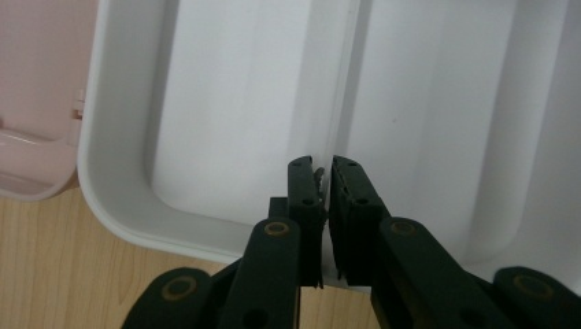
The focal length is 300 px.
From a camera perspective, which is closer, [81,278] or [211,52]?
[211,52]

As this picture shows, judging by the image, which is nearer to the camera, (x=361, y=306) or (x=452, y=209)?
(x=452, y=209)

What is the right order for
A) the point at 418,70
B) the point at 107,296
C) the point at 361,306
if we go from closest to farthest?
the point at 418,70 < the point at 361,306 < the point at 107,296

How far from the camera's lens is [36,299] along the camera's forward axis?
9.92 inches

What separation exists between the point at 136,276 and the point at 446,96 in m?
0.262

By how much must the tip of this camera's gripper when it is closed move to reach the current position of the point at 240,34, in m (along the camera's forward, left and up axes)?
(0.063, 0.040, 0.085)

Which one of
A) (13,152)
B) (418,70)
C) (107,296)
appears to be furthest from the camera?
(107,296)

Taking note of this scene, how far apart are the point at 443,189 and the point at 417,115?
1.73 inches

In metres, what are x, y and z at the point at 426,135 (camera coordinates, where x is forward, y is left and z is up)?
(0.168, -0.077, 0.017)

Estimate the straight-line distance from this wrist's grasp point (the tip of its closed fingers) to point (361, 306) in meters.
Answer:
0.153

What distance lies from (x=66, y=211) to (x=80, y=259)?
0.137 ft

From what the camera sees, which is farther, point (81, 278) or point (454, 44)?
point (81, 278)

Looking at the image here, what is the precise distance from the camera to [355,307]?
0.730 ft

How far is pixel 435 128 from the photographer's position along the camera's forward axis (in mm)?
168

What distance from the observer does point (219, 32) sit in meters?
0.177

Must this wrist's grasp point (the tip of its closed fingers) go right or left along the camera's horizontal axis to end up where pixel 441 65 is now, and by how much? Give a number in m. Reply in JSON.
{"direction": "right", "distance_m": 0.080}

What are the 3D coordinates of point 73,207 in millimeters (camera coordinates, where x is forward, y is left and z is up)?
(245, 180, -36)

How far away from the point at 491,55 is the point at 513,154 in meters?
0.060

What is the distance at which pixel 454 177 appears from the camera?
165mm

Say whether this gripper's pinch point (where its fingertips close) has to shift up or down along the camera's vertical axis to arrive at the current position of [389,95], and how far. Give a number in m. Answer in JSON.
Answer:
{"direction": "up", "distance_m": 0.048}

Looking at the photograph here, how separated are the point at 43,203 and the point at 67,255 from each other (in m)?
0.048

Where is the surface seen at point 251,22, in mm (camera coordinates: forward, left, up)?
(178, 24, 86)

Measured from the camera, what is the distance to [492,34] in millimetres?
177

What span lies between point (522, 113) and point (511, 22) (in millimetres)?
56

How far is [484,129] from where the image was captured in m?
0.167

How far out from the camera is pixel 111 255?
0.243m

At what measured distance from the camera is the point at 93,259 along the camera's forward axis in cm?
24.5
